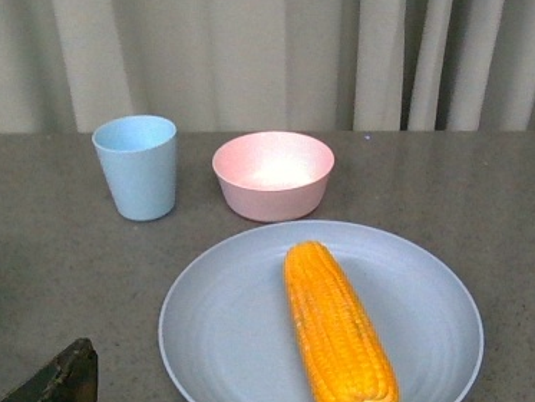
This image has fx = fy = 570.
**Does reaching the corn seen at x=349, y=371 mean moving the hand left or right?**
Should be right.

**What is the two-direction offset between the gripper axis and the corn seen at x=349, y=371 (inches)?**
The gripper should go 1.1 in to the right and 6.7 in down.

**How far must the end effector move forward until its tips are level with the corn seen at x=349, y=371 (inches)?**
About 6.6 in, forward only.

